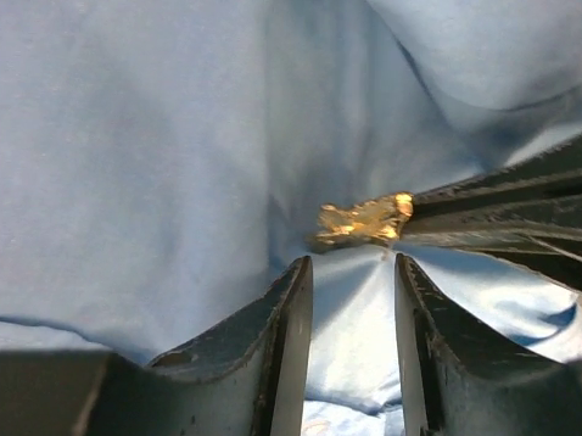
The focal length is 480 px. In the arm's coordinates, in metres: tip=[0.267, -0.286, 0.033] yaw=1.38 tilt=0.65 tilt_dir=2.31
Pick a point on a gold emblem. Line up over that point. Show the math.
Gold emblem: pixel (364, 219)
Where the gripper would land: (337, 251)
Error right in the picture ~ 0.004 m
Error up in the picture ~ 0.016 m
Picture right, in the arm's axes = (cos(yaw), sin(yaw)) = (cos(1.38), sin(1.38)) = (0.190, 0.982)
Picture up, in the arm's axes = (-sin(yaw), cos(yaw)) = (-0.982, 0.190)
Move = error right * picture right + error up * picture up = 0.004 * (0.190, 0.982) + 0.016 * (-0.982, 0.190) = (-0.015, 0.007) m
Goal = tip + move = (0.267, -0.286) + (-0.015, 0.007) = (0.252, -0.279) m
Length of the move = sqrt((-0.015)**2 + 0.007**2) = 0.017 m
Lined up before moving (within 0.02 m)? 0.017 < 0.02, so yes
